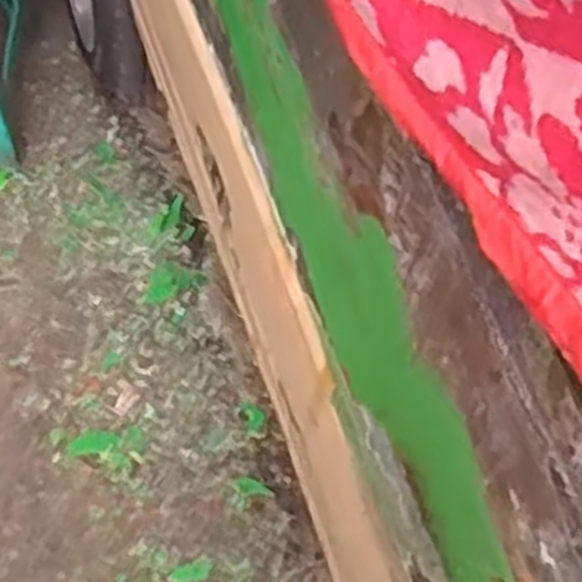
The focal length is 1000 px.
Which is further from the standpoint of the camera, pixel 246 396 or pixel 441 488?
pixel 246 396

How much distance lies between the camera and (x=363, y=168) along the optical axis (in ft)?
2.089

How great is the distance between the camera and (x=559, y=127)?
431mm

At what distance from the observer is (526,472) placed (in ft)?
1.730

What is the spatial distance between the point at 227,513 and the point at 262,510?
1.92 inches

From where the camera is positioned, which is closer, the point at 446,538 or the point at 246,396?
the point at 446,538

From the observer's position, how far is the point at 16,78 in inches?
66.77

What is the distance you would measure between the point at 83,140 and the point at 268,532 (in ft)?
2.367

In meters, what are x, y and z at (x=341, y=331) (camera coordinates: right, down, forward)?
(0.038, 0.031, 0.771)

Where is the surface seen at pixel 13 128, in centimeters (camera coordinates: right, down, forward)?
(-46.4, -27.3, 163.0)

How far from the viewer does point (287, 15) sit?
70.6 cm

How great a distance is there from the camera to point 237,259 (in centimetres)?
105.6

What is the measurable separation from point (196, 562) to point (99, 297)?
1.377 ft

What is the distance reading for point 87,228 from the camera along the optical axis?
155.6 cm

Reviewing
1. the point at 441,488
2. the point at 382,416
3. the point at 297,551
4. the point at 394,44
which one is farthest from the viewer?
the point at 297,551

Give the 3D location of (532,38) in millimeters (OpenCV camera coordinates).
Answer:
(105, -110, 443)

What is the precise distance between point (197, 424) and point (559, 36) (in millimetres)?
1082

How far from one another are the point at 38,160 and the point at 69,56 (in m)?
0.254

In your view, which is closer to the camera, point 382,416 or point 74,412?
point 382,416

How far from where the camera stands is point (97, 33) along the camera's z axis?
1506mm

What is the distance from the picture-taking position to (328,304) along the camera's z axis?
2.582ft

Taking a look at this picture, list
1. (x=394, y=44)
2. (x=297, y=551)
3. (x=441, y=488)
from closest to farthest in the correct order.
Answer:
(x=394, y=44) < (x=441, y=488) < (x=297, y=551)

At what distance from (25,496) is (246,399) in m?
0.340
